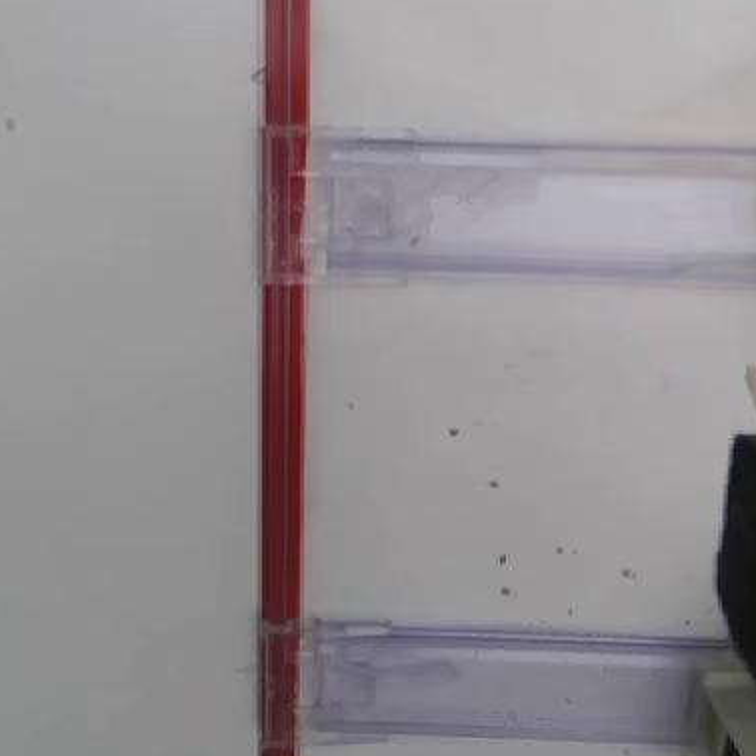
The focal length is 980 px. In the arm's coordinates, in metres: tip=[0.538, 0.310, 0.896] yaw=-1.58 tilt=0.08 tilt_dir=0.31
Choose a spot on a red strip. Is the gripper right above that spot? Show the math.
Red strip: at (287, 311)
Where the gripper would land: (357, 245)
Gap right in the image ≈ -0.018 m
Gap up in the image ≈ -0.017 m
Image right, in the arm's axes = (cos(yaw), sin(yaw)) = (cos(-1.58), sin(-1.58)) = (-0.009, -1.000)
Image up, in the arm's axes = (-sin(yaw), cos(yaw)) = (1.000, -0.009)
Move = gap right · image right + gap up · image up = -0.018 · (-0.009, -1.000) + (-0.017) · (1.000, -0.009) = (-0.017, 0.018) m
Goal = tip + move = (0.538, 0.310) + (-0.017, 0.018) = (0.521, 0.328) m
Distance to move = √((-0.017)² + 0.018²) = 0.025 m
Lined up (within 0.02 m)? 0.025 ≥ 0.02, so no
